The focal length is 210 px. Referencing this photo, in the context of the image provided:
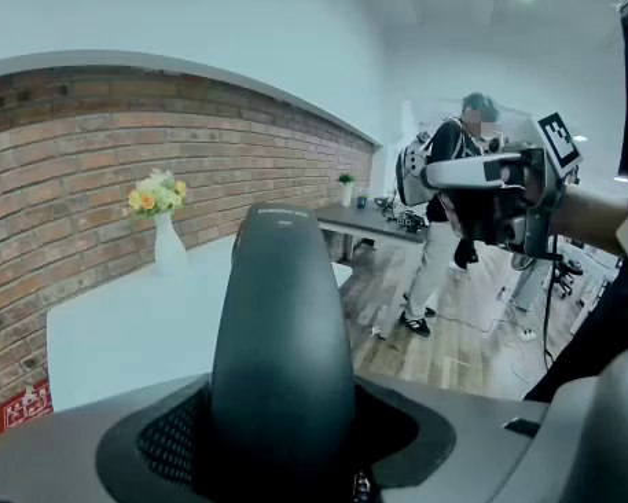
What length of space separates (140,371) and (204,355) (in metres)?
0.124

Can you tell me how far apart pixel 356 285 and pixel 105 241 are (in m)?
1.947

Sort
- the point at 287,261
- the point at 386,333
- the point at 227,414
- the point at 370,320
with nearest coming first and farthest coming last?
the point at 227,414 → the point at 287,261 → the point at 386,333 → the point at 370,320

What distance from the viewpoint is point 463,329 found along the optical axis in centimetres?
153.6

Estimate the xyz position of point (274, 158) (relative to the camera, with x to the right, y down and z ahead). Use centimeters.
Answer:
(-20.5, -51.4, 108.8)

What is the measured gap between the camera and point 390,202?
1.774 meters

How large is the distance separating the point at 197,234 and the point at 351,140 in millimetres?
1837

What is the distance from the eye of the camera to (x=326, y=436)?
0.230 feet

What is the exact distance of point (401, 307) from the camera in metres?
1.562

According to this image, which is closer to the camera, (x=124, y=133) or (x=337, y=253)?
(x=124, y=133)

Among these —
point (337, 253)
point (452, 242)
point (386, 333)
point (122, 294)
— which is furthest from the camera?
point (337, 253)

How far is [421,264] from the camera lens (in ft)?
4.162

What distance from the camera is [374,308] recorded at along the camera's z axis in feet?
5.616

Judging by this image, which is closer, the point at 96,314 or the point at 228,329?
the point at 228,329

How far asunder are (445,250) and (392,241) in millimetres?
333

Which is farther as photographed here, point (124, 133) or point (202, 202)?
point (202, 202)

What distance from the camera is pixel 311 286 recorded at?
0.100 meters

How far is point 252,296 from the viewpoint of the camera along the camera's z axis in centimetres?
9.1

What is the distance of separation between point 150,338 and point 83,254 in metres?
0.393

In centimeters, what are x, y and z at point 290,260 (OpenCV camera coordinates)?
(-1.2, 0.4, 10.4)

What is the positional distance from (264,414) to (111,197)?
738mm

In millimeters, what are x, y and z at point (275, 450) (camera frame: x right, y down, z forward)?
(-12, 81, 62)

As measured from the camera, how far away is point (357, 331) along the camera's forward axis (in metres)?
1.428
